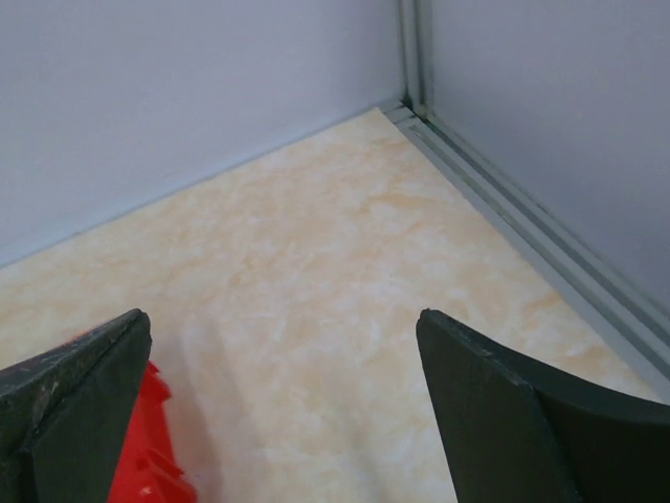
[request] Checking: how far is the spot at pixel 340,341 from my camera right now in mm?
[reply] 377 mm
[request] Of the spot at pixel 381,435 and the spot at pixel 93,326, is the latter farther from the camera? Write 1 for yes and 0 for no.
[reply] 1
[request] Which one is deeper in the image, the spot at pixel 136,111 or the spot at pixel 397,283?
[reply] the spot at pixel 136,111
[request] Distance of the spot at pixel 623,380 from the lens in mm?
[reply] 319 mm
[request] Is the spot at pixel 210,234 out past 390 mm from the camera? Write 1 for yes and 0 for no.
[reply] 1
